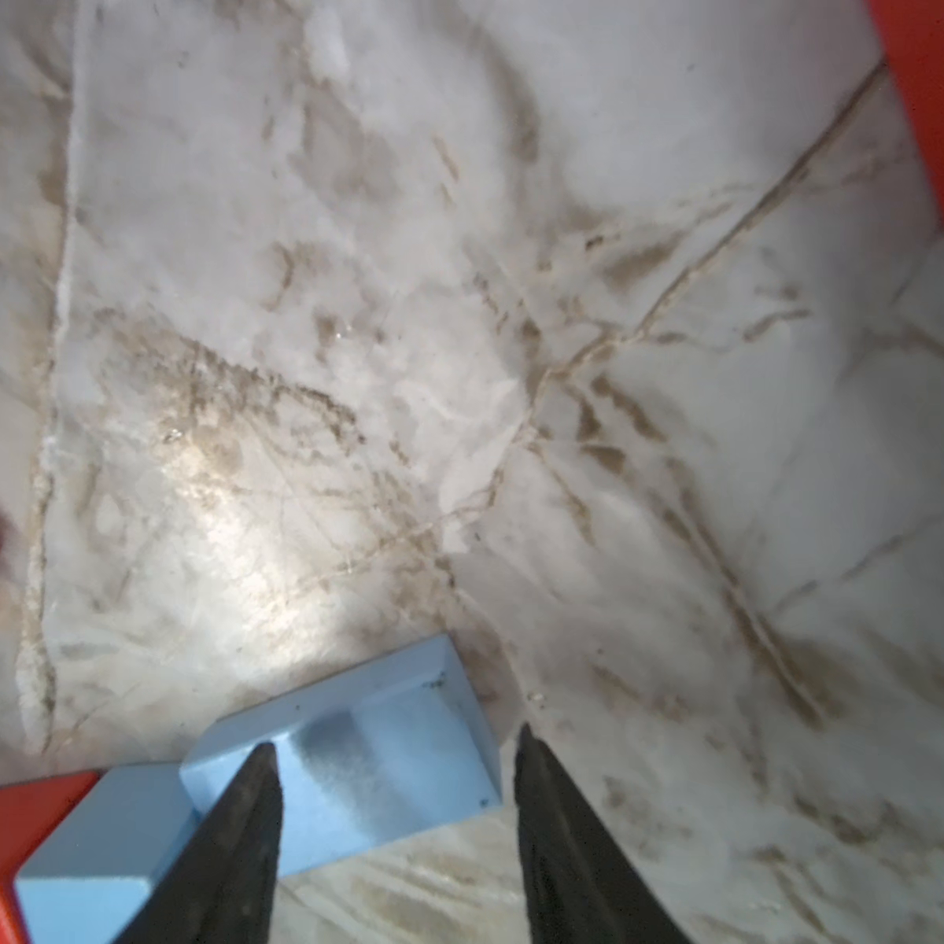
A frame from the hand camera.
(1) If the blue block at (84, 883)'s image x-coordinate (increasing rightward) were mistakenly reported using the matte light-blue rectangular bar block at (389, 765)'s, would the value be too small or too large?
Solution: too large
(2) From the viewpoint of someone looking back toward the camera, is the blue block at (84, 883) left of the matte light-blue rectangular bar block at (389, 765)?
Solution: no
